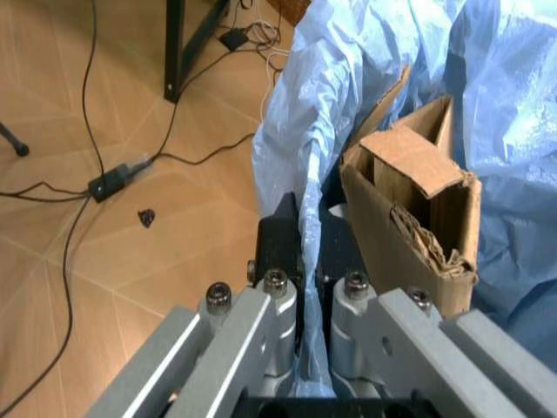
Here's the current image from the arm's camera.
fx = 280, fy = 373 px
1. Guess how far the spot at (43,124) is from the lens.
3.1 feet.
2. Checking: how far is the spot at (86,391) from my camera right now?
2.2 feet.
3. For this photo, is the spot at (199,277) or the spot at (224,136) closer to the camera?
The spot at (199,277).
4. How far into the scene is the spot at (222,66), counting from the camera?
4.7 feet.
5. Along the viewing direction, how far away is the spot at (134,37)?
4.3 feet.
6. How far does the spot at (201,71) lie from the point of view of this shot?
4.4 feet.
7. how far apart the spot at (199,277) and the spot at (201,71)
2.7 feet.
